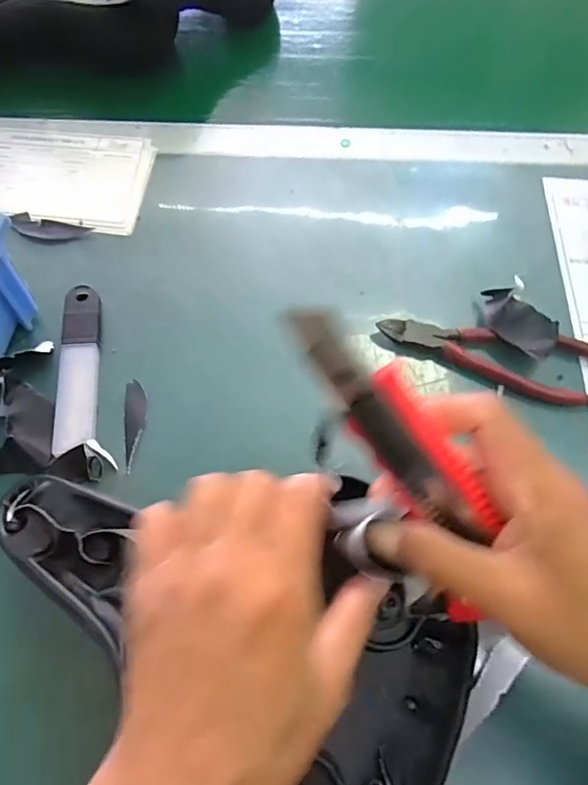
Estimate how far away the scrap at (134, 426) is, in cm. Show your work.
Edges: (130, 381), (130, 472)
Physical size ≈ 6.1 cm
Size in pixels = 472 − 381 = 91 px
Focal length ≈ 500 px
Distance = focal length × physical size ÷ size in pixels = 500 × 6.1 ÷ 91 = 33.5 cm
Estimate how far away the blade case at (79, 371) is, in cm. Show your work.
Edges: (82, 284), (70, 450)
Physical size ≈ 11.5 cm
Size in pixels = √((82 − 70)² + (450 − 284)²) = 166 px
Distance = focal length × physical size ÷ size in pixels = 500 × 11.5 ÷ 166 = 34.6 cm
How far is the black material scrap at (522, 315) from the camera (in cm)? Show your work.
Edges: (488, 289), (546, 355)
Physical size ≈ 6.3 cm
Size in pixels = √((546 − 488)² + (355 − 289)²) = 88 px
Distance = focal length × physical size ÷ size in pixels = 500 × 6.3 ÷ 88 = 35.8 cm
